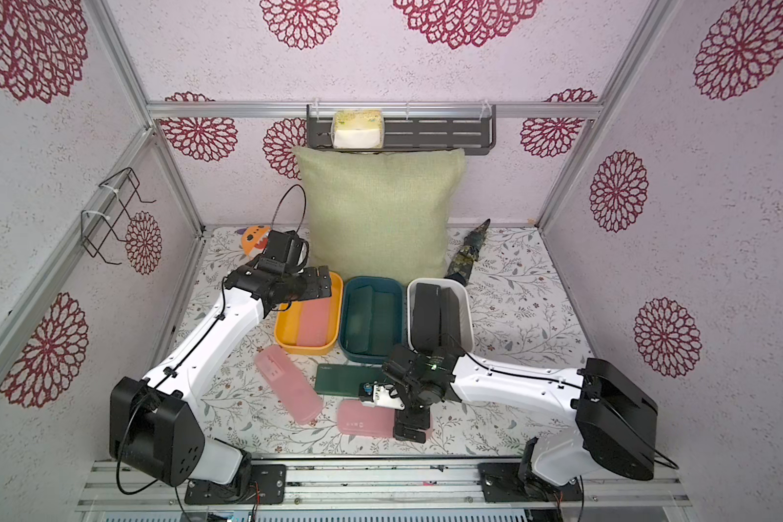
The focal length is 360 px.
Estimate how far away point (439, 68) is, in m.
0.89
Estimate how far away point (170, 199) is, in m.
1.12
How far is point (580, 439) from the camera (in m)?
0.52
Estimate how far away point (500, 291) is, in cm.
107.6
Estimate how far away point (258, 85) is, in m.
0.92
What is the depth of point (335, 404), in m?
0.86
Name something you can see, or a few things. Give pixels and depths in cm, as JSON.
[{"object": "green pencil case right side", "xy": [359, 298], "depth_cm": 102.4}, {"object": "tissue pack on shelf", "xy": [352, 129], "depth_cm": 92.1}]
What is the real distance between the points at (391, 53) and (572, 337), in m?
0.86
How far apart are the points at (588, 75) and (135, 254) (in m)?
1.24
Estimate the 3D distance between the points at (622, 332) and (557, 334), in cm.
14.4
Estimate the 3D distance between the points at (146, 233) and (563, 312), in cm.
117.7
